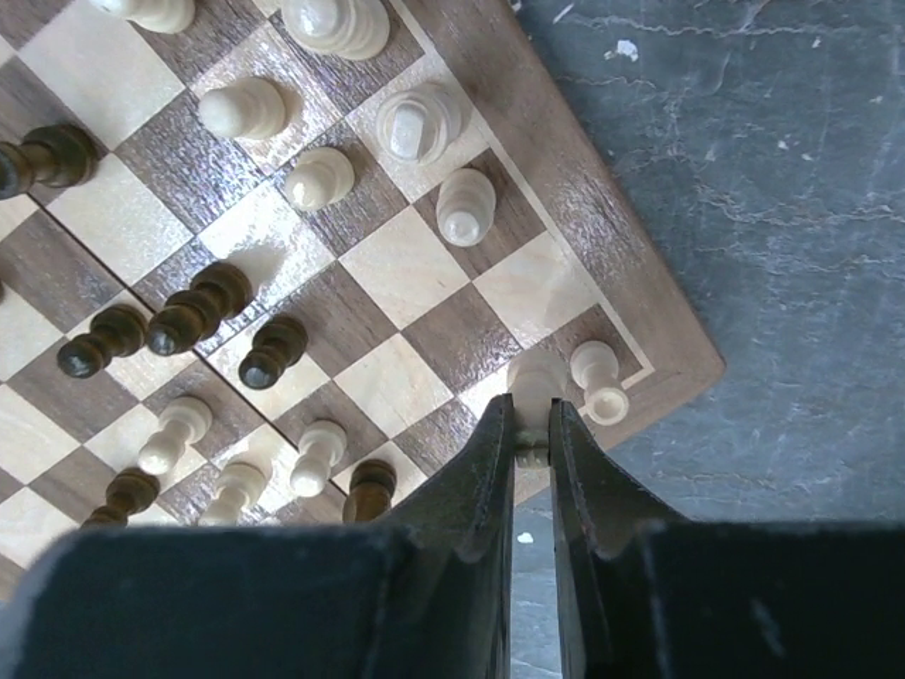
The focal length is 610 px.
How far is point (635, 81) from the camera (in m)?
0.20
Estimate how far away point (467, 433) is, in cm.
22.2
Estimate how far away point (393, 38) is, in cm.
16.8
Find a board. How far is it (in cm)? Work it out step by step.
Position in the image: (422, 310)
Endpoints: (4, 299), (685, 299)
Span in the image = 685 − 4 = 681 px
True span ≈ 21.7 cm
Distance from the camera = focal length × true span / span in the image = 610 × 21.7 / 681 = 19.4 cm
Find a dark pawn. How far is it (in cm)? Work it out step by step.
Position in the image: (217, 297)
Endpoints: (180, 291), (214, 332)
Span in the image = √((214 − 180)² + (332 − 291)²) = 53 px
True span ≈ 1.4 cm
Distance from the camera = focal length × true span / span in the image = 610 × 1.4 / 53 = 16.1 cm
